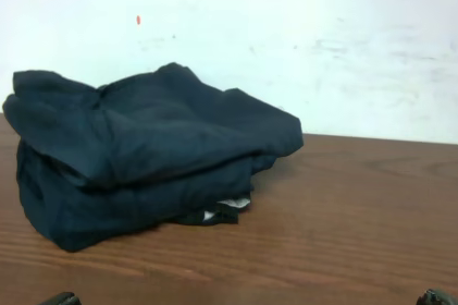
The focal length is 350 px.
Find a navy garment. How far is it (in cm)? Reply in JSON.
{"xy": [145, 147], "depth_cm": 29.4}
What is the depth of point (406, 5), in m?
0.509
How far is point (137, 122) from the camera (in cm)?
30.9
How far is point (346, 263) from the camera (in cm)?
35.1
